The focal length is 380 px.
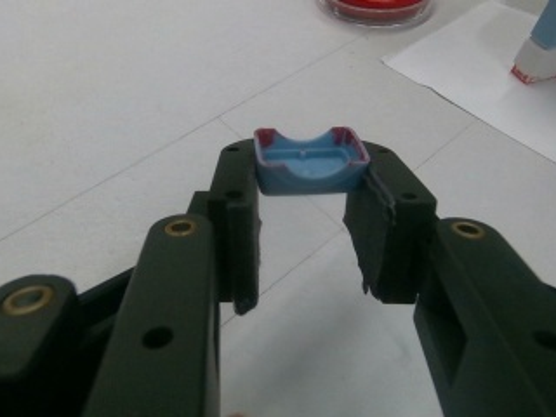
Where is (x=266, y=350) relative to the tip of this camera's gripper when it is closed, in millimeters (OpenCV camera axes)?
(-9, 54, 25)

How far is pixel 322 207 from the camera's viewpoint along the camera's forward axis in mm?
166

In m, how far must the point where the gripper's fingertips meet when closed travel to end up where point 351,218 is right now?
0.020

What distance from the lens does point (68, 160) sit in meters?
0.186

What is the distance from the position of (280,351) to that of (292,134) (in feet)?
0.348

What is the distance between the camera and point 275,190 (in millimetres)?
106

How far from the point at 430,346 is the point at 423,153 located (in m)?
0.123

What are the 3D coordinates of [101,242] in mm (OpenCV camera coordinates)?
(-75, 14, 159)

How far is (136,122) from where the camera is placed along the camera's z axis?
200 mm

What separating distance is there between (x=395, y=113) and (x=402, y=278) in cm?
13.1

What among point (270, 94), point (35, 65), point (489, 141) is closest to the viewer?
point (489, 141)

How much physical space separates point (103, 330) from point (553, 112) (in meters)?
0.227

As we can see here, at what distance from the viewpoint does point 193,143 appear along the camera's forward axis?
190 millimetres

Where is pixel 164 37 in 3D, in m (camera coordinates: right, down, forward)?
(-0.074, -0.112, 0.245)

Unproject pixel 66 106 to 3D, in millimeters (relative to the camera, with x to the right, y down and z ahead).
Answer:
(-118, -57, 209)

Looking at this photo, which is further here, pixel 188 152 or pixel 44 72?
pixel 44 72

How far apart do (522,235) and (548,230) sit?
12mm

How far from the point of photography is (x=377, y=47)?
0.758 feet

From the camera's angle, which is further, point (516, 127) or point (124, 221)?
point (516, 127)

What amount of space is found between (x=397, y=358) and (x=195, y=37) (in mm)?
221

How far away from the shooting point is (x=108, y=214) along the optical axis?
167 mm

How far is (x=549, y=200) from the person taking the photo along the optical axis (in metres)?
0.163

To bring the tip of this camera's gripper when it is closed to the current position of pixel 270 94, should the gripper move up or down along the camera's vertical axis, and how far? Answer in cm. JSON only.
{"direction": "up", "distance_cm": 5.9}

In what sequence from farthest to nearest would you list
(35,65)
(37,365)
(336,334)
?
(35,65) > (336,334) > (37,365)

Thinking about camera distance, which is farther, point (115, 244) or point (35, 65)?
point (35, 65)

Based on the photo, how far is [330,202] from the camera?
168 millimetres

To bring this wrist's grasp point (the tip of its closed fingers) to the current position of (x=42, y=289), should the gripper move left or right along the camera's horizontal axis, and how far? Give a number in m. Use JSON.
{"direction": "left", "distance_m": 0.043}
